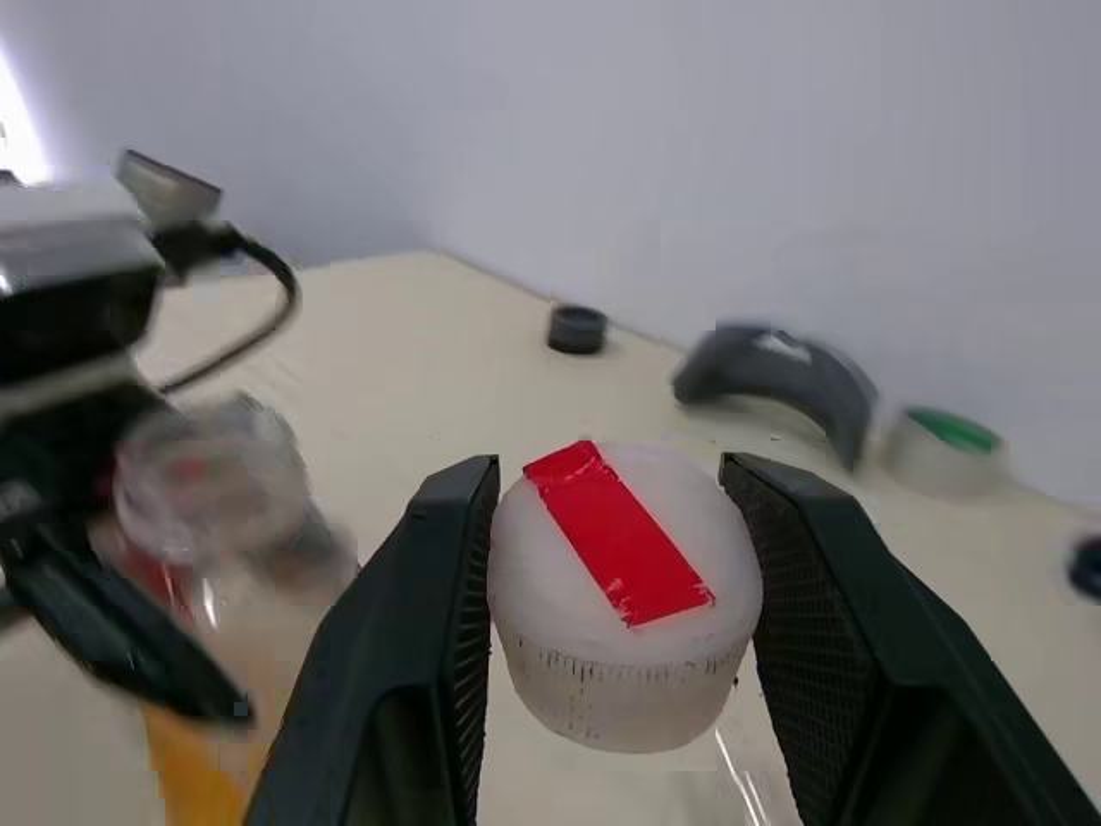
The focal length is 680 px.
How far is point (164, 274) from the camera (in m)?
0.163
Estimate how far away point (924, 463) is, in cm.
51.7
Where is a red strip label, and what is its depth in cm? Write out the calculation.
Position in the image: (647, 580)
Endpoints: (583, 561), (648, 513)
Span in the image = sqrt((648 - 583)^2 + (561 - 513)^2) = 81 px
Real span ≈ 1.0 cm
Depth = focal length * real span / span in the image = 680 * 1.0 / 81 = 8.4 cm
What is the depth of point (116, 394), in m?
0.182
